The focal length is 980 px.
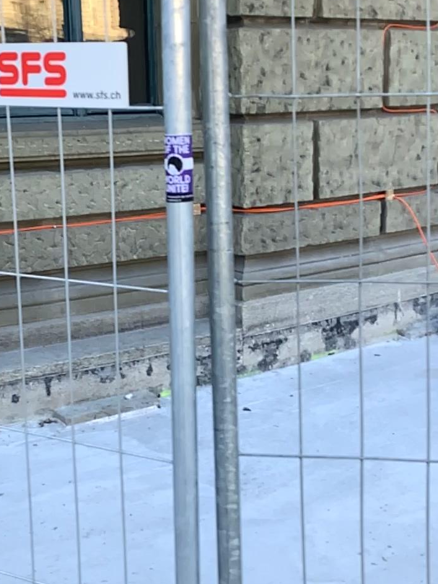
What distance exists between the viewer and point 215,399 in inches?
60.8

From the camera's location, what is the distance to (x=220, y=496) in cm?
163

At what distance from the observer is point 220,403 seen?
5.10 ft

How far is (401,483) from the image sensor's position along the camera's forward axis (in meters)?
4.02

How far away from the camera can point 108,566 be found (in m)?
3.31

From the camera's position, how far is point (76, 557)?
2.36 meters
